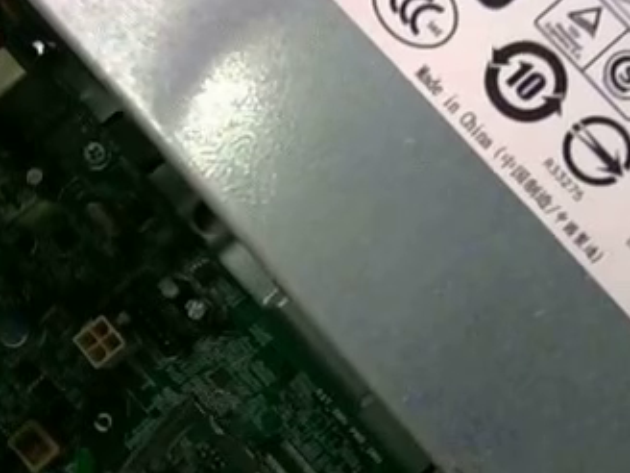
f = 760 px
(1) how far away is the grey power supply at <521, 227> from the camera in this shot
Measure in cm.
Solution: Around 6 centimetres
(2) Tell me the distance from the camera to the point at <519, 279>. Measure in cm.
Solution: Around 6 centimetres
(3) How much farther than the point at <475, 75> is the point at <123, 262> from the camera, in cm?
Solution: Around 14 centimetres
